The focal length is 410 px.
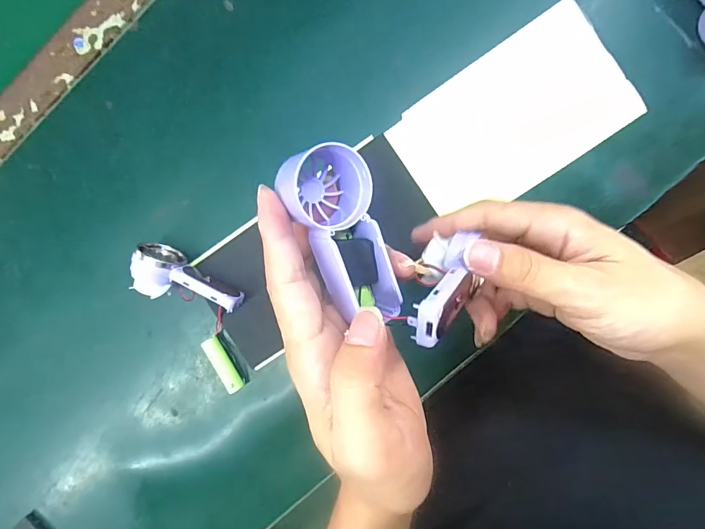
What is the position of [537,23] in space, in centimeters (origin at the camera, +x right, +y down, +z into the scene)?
(14.4, -18.7, 31.6)

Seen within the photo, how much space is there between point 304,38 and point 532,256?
0.260 metres

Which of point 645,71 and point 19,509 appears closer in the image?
point 645,71

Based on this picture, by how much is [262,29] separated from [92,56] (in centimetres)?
15.1

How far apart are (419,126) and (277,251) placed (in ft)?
0.643

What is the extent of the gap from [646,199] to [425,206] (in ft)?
0.542

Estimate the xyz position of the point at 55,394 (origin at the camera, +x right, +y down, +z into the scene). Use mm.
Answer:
(-278, 122, 382)

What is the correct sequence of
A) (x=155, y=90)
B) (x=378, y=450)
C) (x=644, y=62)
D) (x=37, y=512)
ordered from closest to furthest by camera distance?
(x=378, y=450), (x=644, y=62), (x=155, y=90), (x=37, y=512)

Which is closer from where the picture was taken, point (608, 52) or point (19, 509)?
point (608, 52)

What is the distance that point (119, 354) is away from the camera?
1.210 feet

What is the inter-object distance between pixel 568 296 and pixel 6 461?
1.681 ft

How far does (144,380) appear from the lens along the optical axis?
37.0 centimetres

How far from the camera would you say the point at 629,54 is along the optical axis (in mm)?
314

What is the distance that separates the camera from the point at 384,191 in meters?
0.334

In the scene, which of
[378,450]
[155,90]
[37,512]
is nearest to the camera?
[378,450]

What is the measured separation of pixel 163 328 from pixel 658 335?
358 mm

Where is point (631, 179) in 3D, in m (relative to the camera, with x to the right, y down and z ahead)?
(0.212, -0.064, 0.310)

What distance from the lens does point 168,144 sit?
0.355 metres

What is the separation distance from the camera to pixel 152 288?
33.2 cm

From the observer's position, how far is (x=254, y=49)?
0.342m

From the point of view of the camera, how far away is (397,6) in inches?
13.11

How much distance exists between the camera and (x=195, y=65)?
348 mm

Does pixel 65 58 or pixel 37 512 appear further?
pixel 37 512
